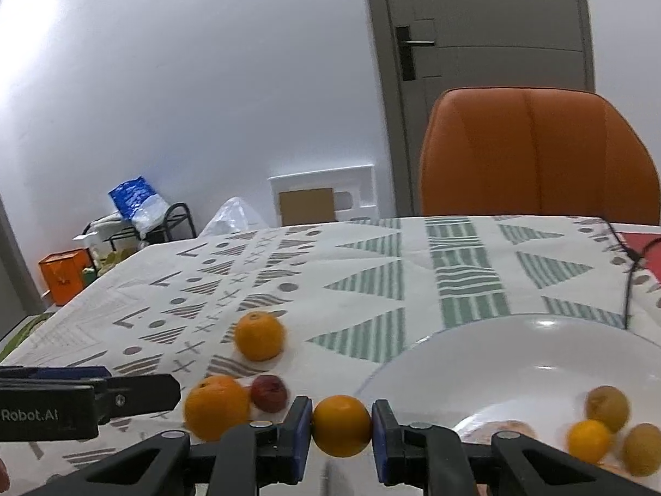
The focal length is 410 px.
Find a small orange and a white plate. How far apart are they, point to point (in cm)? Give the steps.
Small orange: at (341, 425), depth: about 12.1 cm
White plate: at (540, 354), depth: about 22.2 cm
Gap in the image plane: about 11.8 cm
Depth gap = 22.2 - 12.1 = 10.1 cm
Straight-line distance = sqrt(gap in the image plane^2 + depth gap^2) = sqrt(11.8^2 + 10.1^2) = 15.5 cm
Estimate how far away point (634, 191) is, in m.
0.580
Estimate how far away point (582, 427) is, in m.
0.172
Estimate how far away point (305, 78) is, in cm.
146.3
